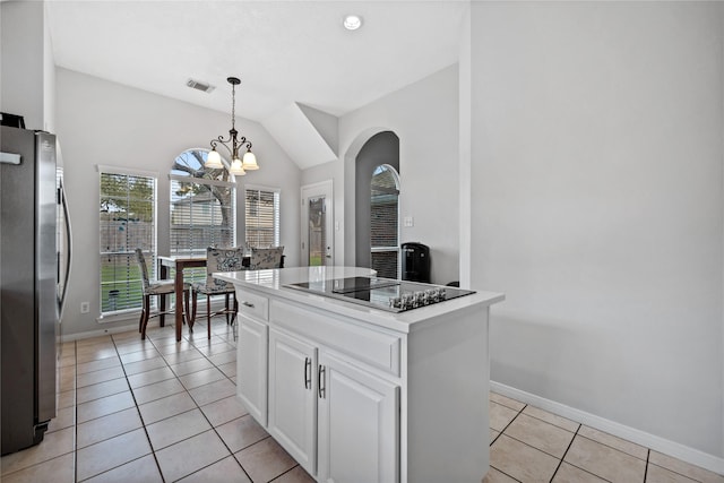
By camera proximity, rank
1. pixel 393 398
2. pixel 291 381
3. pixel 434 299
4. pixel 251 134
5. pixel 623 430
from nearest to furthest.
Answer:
pixel 393 398
pixel 434 299
pixel 291 381
pixel 623 430
pixel 251 134

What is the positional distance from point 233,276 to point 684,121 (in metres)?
2.53

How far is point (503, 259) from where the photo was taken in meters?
2.21

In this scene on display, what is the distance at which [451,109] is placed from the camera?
3.38m

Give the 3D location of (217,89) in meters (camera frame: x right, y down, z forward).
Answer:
(-1.79, -1.88, 3.91)

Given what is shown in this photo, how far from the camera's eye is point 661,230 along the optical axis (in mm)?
1620

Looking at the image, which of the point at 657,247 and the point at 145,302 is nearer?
the point at 657,247

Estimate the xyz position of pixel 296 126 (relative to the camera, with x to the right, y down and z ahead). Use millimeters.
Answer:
(-960, -1703, 4664)

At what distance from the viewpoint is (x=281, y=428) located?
1.57 m

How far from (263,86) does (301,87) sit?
46cm

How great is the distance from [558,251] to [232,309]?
12.3 ft

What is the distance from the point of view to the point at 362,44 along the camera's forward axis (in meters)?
3.03

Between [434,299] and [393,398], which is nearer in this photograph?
[393,398]

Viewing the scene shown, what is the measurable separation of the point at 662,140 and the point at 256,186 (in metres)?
4.63

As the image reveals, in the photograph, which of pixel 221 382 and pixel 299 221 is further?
pixel 299 221

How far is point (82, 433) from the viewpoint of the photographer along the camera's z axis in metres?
1.81

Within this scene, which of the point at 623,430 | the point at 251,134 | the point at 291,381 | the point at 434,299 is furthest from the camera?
the point at 251,134

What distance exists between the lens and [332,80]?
3.74m

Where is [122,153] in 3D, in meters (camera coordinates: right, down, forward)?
(-2.85, -1.05, 3.77)

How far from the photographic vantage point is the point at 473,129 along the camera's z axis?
236cm

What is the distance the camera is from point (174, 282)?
350 centimetres

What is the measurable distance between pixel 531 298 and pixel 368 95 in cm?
322

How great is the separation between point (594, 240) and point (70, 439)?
10.4 ft
